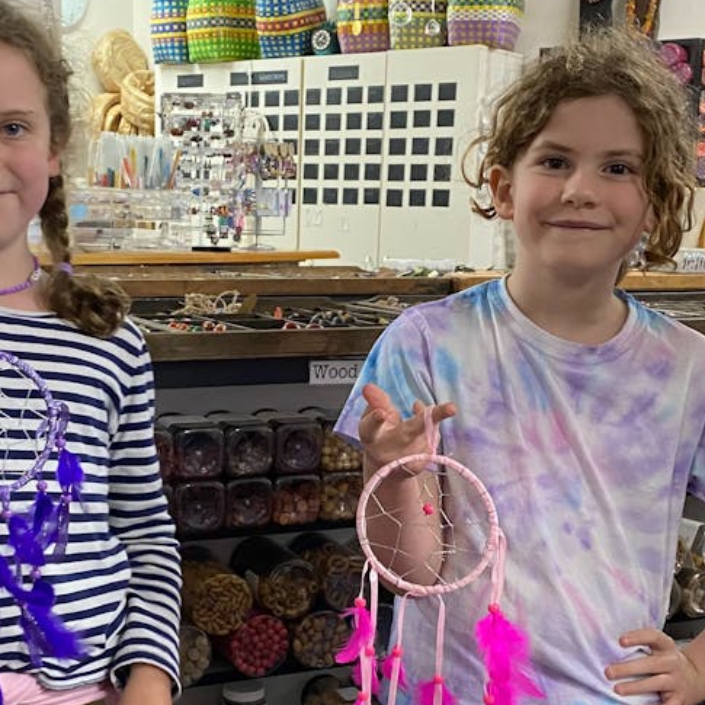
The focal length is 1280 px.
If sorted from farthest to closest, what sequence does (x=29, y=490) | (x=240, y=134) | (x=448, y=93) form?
(x=448, y=93) → (x=240, y=134) → (x=29, y=490)

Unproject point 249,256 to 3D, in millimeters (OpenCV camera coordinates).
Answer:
(-331, -305, 4111)

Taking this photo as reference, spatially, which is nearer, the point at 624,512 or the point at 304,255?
the point at 624,512

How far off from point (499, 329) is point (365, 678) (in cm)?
46

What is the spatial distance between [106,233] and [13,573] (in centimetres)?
256

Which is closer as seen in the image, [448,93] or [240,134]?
[240,134]

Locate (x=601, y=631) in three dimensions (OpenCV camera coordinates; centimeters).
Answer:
(30, 34, 154)

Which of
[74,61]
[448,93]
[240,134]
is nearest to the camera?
[74,61]

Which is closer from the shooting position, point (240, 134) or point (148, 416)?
point (148, 416)

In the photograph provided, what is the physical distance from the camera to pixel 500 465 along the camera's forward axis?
5.10 ft

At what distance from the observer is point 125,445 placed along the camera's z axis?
1.49m

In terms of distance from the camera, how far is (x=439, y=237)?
7.32 meters

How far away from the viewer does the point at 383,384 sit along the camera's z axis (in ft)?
5.18

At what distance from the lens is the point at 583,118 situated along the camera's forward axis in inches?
60.2

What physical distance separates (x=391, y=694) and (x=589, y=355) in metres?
0.47

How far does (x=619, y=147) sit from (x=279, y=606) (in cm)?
104

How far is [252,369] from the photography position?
6.96ft

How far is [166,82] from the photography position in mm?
8060

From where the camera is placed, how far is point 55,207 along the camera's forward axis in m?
1.54

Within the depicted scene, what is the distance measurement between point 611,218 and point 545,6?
7.08 metres

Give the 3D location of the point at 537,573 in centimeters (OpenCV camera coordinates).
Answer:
(22, 27, 154)

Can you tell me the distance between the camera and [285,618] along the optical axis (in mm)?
2227

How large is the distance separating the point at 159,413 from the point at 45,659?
2.95 feet
